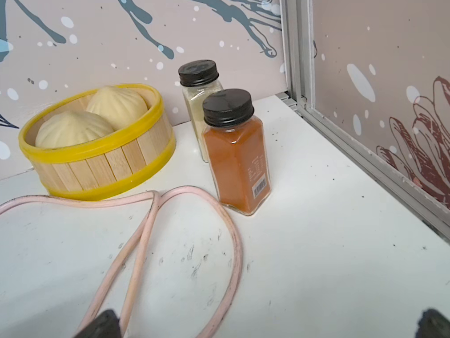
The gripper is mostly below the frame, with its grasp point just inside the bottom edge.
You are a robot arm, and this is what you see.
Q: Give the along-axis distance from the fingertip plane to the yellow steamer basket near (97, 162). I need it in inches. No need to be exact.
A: It's 8 inches.
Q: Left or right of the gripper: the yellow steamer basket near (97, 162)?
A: Left, I think.
